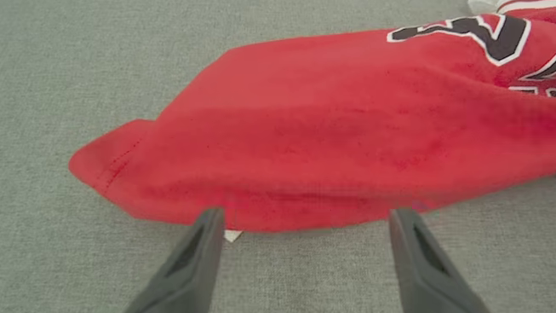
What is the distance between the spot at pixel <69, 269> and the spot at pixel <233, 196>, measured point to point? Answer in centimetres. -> About 8.9 centimetres apart.
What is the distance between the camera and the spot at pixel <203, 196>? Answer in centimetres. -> The depth is 18.3 centimetres.
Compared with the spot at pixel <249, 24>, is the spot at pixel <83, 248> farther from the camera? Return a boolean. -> False
